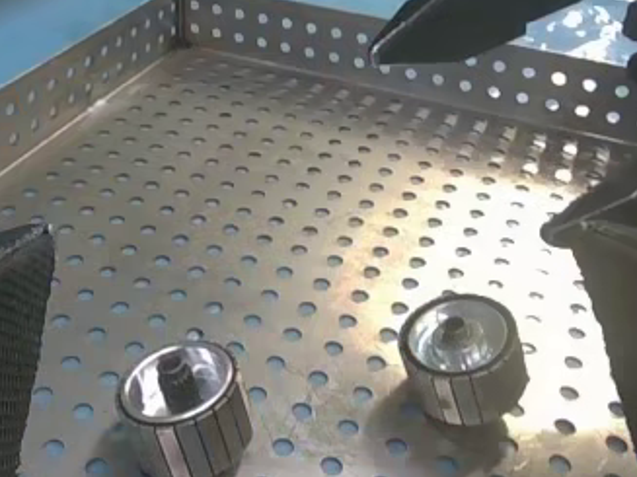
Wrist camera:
farther item, the spot at (x=45, y=84) vs the spot at (x=226, y=12): The spot at (x=226, y=12).
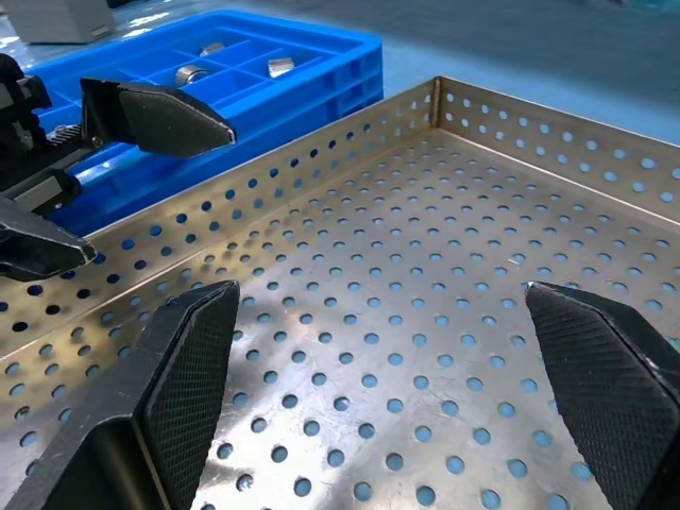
farther item, the spot at (x=597, y=393) vs the spot at (x=184, y=116): The spot at (x=184, y=116).
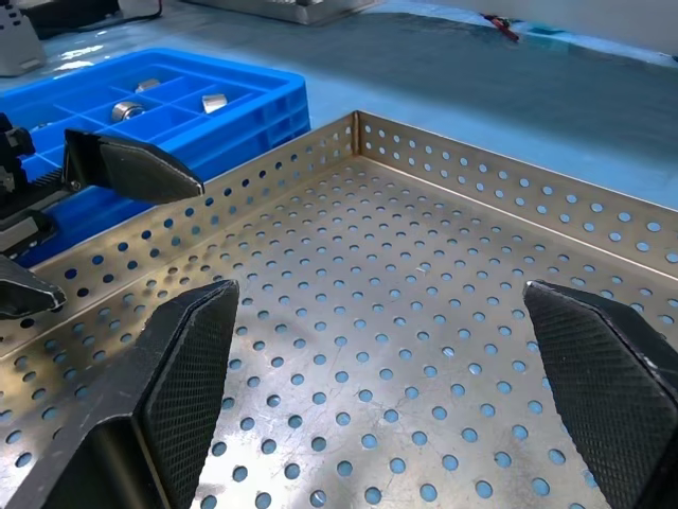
farther item, the spot at (x=538, y=406) vs the spot at (x=444, y=17): The spot at (x=444, y=17).
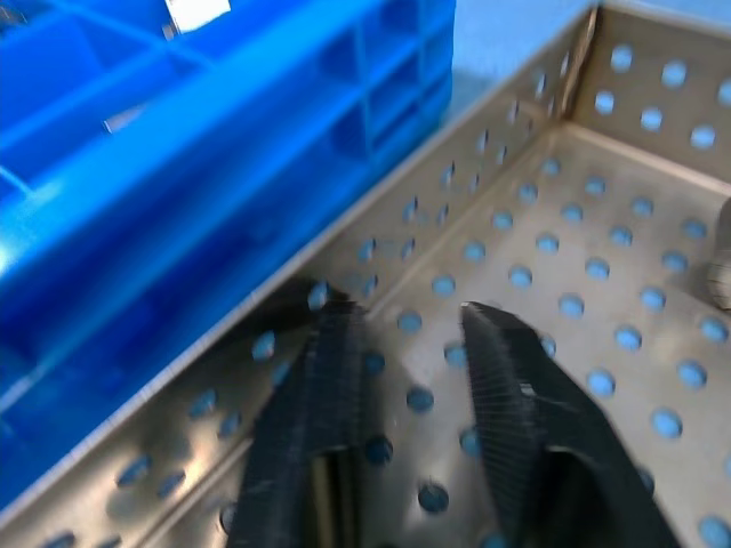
farther item, the spot at (x=425, y=97) vs the spot at (x=275, y=401): The spot at (x=425, y=97).
